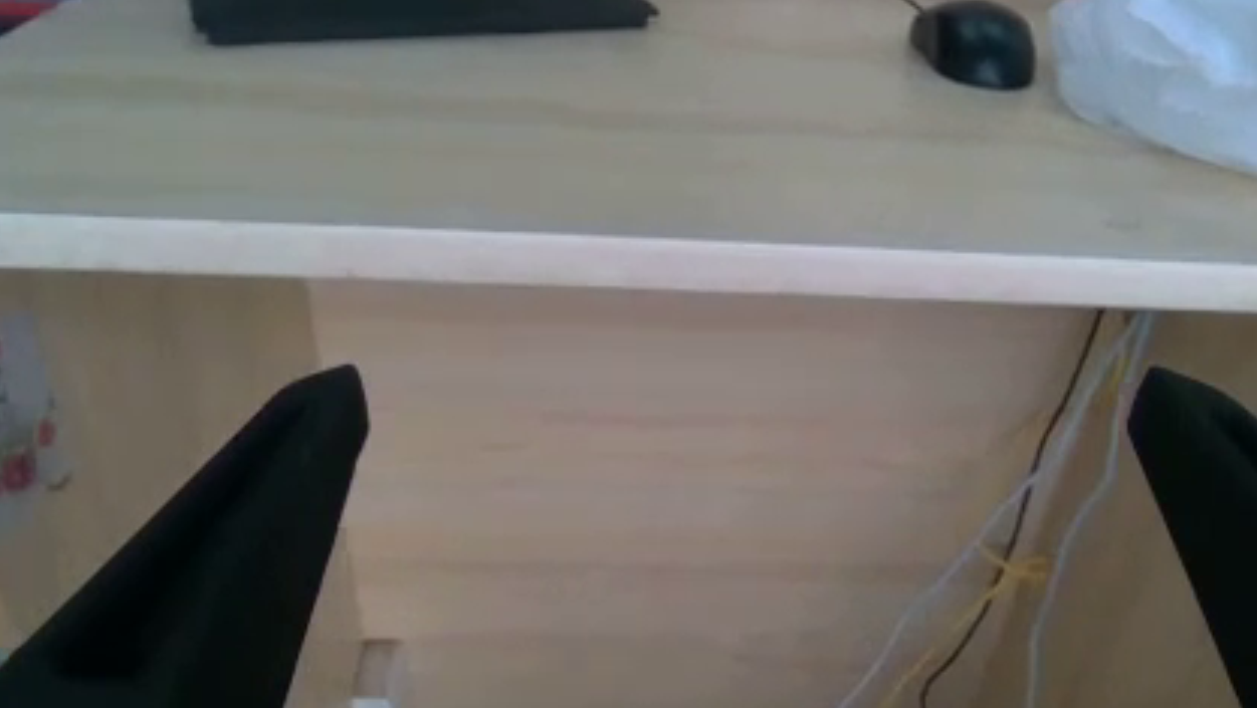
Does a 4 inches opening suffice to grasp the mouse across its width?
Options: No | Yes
Yes
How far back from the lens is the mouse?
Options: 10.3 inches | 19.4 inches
19.4 inches
